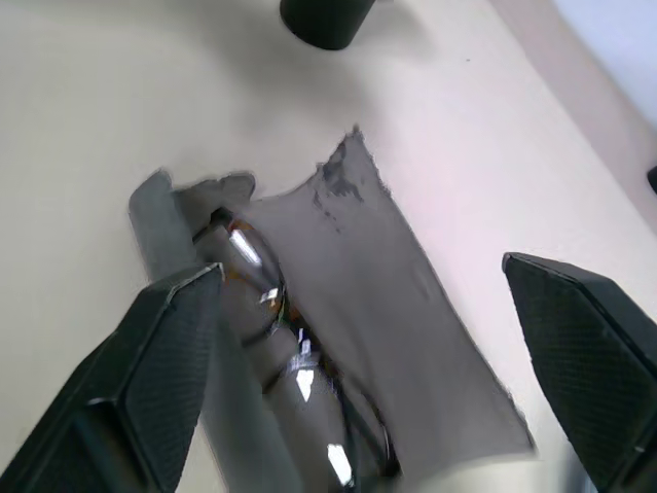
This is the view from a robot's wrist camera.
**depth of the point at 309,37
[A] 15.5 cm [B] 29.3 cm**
B

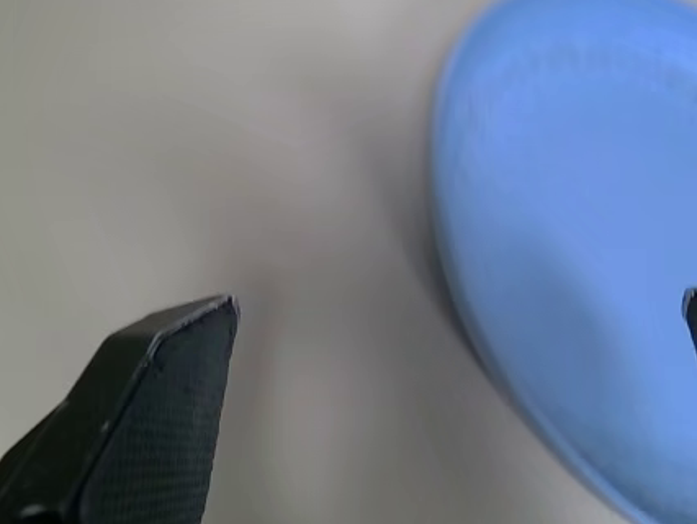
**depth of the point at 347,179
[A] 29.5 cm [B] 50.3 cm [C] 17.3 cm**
C

